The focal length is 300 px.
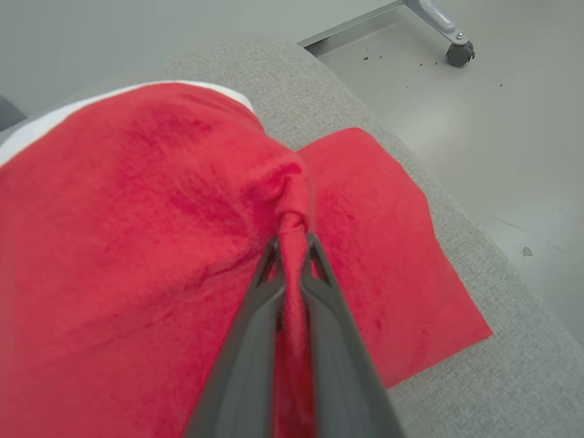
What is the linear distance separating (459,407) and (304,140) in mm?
194

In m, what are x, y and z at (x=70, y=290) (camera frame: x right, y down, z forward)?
(-0.101, 0.033, 0.130)

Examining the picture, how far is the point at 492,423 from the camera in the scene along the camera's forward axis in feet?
0.51

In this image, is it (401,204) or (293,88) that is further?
(293,88)

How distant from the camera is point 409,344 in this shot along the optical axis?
0.16 meters

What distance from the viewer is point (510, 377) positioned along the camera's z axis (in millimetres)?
163

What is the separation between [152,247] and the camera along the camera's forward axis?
143mm

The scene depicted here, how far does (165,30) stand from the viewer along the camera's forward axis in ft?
1.73

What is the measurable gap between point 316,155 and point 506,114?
70.9 centimetres

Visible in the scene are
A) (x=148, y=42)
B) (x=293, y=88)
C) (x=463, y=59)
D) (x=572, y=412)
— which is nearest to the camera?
(x=572, y=412)

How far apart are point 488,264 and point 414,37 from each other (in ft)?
2.83

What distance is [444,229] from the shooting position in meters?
0.19

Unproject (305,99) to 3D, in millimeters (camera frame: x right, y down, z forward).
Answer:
(12, -103, 259)

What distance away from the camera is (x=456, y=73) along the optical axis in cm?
75.9

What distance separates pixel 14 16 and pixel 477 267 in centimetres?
64.7

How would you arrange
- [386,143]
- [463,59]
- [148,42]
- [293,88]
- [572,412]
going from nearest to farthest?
[572,412] → [386,143] → [293,88] → [148,42] → [463,59]

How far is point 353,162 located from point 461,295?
0.338 ft

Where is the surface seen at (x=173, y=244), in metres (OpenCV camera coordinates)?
(-0.058, 0.012, 0.144)

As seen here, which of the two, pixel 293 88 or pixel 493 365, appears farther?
pixel 293 88

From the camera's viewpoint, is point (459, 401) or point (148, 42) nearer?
point (459, 401)

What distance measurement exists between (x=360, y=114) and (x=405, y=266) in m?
0.13

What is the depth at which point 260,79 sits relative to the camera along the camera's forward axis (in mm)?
272

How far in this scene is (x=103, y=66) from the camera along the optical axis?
0.52 m
